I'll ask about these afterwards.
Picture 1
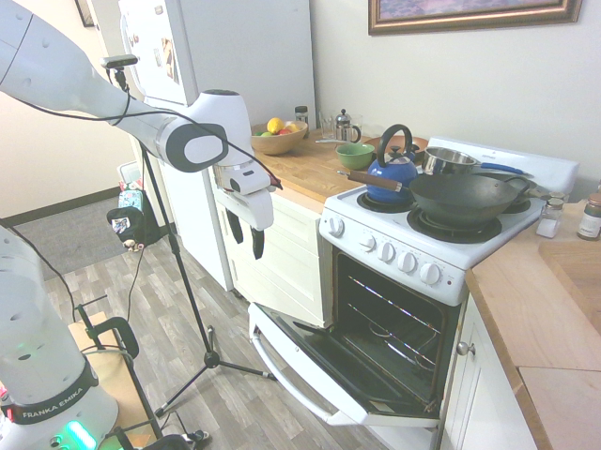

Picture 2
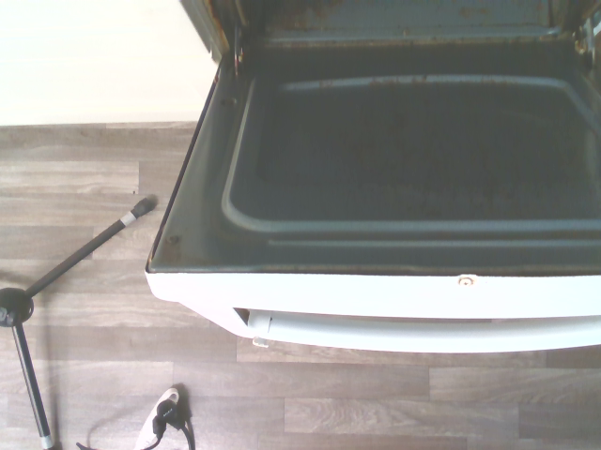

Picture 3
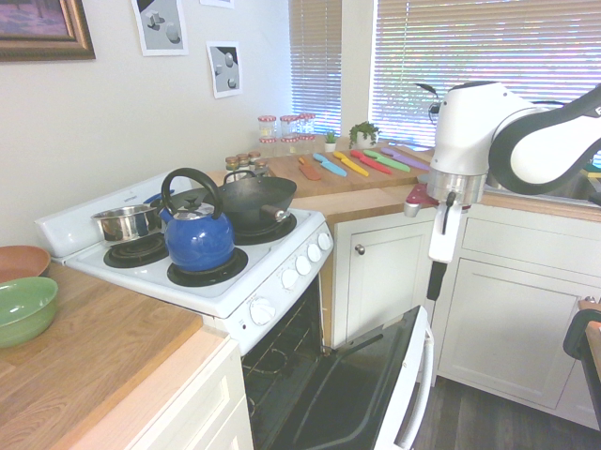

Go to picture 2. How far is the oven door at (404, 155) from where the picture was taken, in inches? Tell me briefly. Roughly 19.3 inches from the viewpoint.
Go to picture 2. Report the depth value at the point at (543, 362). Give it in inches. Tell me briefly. Somewhere near 42.9 inches.
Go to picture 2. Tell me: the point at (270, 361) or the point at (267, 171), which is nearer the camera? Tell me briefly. The point at (267, 171) is nearer.
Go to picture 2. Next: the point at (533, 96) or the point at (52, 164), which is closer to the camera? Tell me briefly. It's the point at (533, 96).
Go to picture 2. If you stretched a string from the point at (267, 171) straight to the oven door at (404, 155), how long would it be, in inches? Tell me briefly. 4.6 inches or so.
